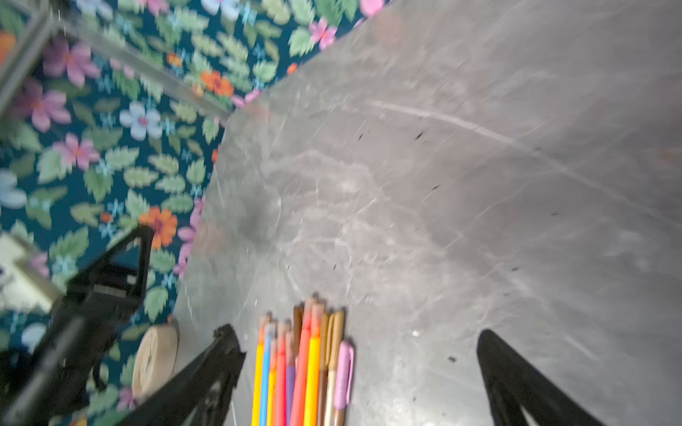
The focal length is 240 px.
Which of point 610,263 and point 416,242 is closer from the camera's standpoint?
point 610,263

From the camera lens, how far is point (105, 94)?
22.84 inches

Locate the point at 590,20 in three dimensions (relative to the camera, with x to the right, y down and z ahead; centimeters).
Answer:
(22.0, -16.1, 21.9)

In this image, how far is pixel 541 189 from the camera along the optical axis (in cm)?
20.6

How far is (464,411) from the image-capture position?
0.643ft

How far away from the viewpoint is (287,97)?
1.829 ft

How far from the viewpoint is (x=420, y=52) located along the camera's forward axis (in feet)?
1.109

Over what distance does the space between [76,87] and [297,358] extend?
29.25 inches

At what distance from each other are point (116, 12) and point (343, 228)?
69.1cm

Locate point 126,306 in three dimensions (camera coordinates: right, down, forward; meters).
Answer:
(-0.250, 0.103, 0.265)

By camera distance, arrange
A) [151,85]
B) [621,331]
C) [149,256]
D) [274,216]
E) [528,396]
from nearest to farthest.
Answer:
[528,396] < [621,331] < [149,256] < [274,216] < [151,85]

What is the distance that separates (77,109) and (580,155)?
2.946 ft

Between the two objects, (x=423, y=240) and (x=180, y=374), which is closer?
(x=180, y=374)

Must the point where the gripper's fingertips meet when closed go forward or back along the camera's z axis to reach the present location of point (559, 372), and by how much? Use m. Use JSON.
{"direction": "forward", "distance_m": 0.074}

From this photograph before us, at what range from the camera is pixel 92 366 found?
0.905ft

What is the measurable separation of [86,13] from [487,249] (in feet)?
2.854

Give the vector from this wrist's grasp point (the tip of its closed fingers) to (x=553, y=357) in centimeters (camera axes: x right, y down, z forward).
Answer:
(14.6, 5.2, 7.8)

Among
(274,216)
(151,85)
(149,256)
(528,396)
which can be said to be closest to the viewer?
(528,396)

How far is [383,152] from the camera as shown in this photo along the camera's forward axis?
0.328 metres

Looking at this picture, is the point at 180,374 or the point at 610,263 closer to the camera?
the point at 180,374

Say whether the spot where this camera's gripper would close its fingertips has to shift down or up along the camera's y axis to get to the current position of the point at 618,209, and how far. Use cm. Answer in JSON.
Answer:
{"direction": "up", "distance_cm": 4.9}

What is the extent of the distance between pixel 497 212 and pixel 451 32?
9.40 inches

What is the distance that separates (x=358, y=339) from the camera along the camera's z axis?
27.2 cm

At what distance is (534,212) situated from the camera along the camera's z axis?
20.5cm

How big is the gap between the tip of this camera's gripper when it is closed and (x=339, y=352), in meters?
0.201

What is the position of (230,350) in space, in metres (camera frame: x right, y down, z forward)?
(-0.050, 0.055, 0.099)

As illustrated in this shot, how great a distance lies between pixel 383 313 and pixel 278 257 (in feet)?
0.709
